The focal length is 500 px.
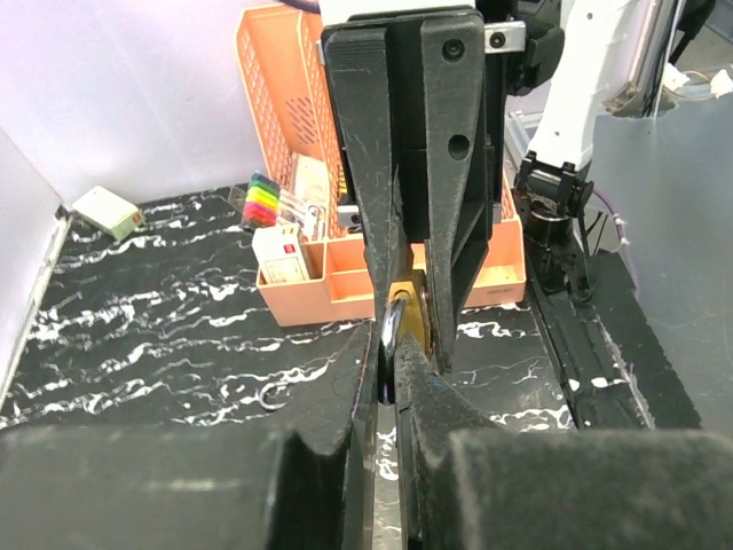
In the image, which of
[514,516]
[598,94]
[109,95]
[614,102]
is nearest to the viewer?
[514,516]

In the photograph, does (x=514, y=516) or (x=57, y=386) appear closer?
(x=514, y=516)

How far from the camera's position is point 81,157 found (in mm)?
854

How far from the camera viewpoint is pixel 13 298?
29.91 inches

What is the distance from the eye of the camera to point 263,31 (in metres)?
0.68

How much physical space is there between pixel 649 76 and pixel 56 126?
3.156 ft

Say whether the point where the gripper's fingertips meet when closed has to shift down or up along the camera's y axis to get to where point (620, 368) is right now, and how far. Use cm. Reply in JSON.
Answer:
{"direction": "down", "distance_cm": 8.9}

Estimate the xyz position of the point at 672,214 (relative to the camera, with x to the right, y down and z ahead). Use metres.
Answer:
(0.437, -0.086, 0.680)

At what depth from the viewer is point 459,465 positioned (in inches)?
1.33

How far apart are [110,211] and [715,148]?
97.6cm

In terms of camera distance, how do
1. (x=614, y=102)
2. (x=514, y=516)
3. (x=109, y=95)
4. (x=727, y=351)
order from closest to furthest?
(x=514, y=516) → (x=727, y=351) → (x=109, y=95) → (x=614, y=102)

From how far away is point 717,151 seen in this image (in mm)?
742

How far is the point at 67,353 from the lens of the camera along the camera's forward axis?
70.1cm

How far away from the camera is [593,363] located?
1.847 feet

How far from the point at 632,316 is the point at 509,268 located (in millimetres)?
162

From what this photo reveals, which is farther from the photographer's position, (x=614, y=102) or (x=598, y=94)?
(x=614, y=102)

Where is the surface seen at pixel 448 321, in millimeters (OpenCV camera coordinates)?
(30, 17, 177)

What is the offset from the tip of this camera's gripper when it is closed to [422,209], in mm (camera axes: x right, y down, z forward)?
(18, -47, 59)

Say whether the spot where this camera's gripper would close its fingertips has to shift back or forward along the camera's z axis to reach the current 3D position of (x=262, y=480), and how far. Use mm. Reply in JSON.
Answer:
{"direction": "back", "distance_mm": 117}

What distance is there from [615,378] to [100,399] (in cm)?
63.2

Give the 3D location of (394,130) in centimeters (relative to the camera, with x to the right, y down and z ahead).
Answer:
(1.1, -5.5, 19.0)

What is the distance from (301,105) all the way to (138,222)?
34.0cm

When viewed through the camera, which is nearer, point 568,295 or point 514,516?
point 514,516

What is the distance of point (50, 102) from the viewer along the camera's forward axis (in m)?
0.78

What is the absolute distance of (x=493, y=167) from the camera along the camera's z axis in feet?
0.72

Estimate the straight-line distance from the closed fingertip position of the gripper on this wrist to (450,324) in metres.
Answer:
0.04

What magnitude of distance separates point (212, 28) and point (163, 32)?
6.9 cm
